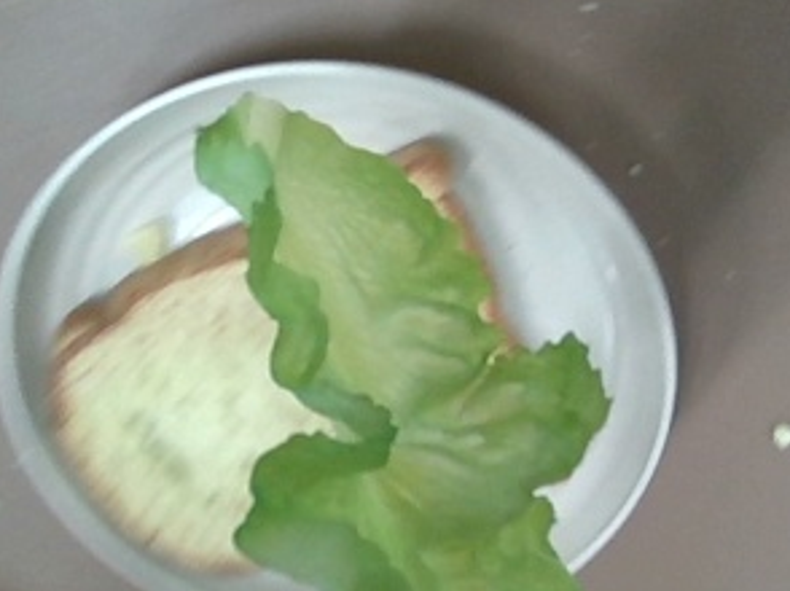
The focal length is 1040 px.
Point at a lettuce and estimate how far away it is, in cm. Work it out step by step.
Position in the image: (407, 511)
Edges: (280, 443), (606, 408)
Apparent size = sqrt((606 - 280)**2 + (443 - 408)**2) = 328 px
True size ~ 5.1 cm
Depth = focal length * true size / apparent size = 1040 * 5.1 / 328 = 16.2 cm
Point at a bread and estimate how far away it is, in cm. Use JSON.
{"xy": [170, 404], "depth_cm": 31.8}
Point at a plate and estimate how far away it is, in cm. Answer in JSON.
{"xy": [562, 248], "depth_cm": 30.6}
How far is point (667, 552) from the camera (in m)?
0.374
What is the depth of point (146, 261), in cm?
31.0
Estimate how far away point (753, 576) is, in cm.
37.8
